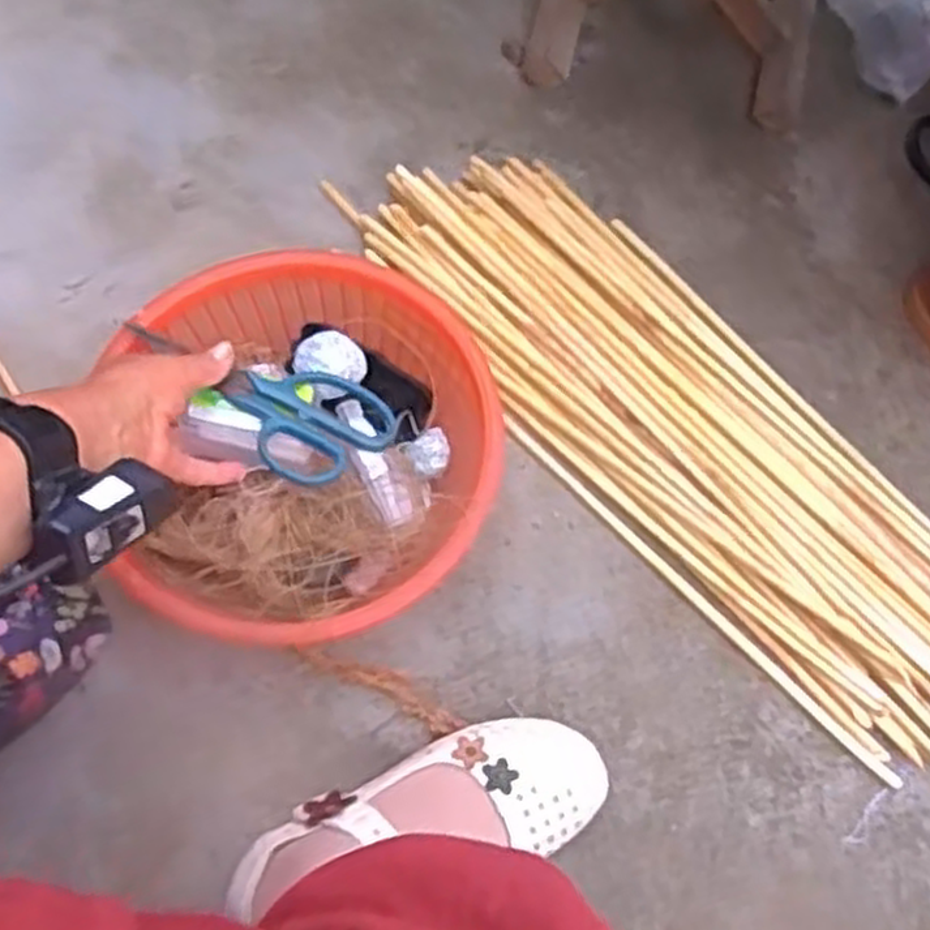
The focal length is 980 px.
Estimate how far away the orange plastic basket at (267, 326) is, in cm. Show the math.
Edges: (303, 248), (303, 647)
Real span ≈ 27.8 cm
Span in pixels = 647 − 248 = 399 px
Depth = focal length × real span / span in pixels = 980 × 27.8 / 399 = 68.3 cm
